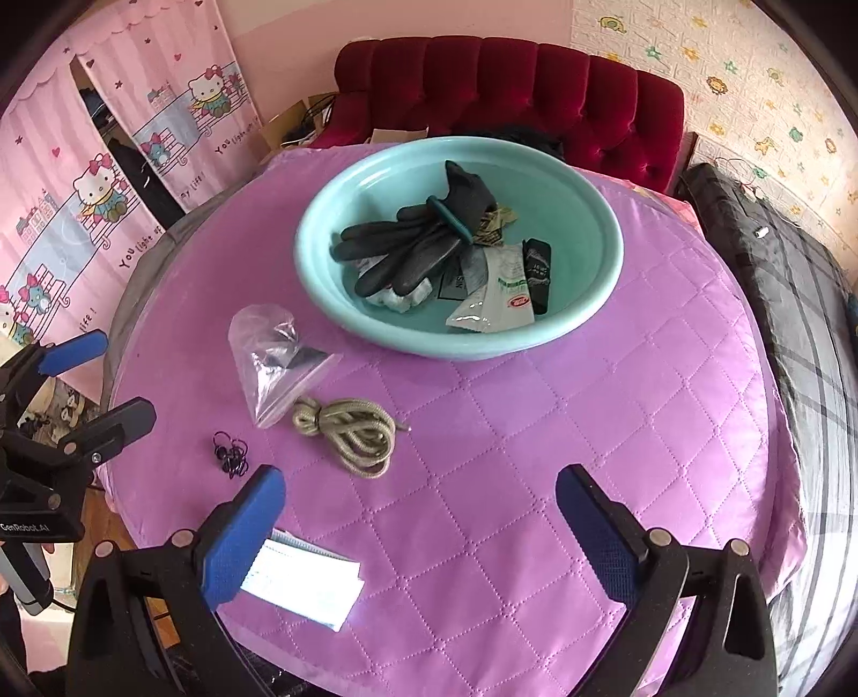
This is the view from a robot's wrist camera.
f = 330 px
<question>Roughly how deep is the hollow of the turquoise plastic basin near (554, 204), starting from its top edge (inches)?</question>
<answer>3.8 inches.</answer>
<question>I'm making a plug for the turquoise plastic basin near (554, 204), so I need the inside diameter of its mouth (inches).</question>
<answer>10.0 inches.</answer>
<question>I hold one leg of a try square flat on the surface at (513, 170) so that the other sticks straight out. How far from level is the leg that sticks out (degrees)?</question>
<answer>28°.</answer>
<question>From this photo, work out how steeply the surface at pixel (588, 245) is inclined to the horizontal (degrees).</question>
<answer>68°.</answer>
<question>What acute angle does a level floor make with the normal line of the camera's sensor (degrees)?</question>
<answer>60°.</answer>
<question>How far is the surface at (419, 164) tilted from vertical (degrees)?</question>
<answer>26°.</answer>
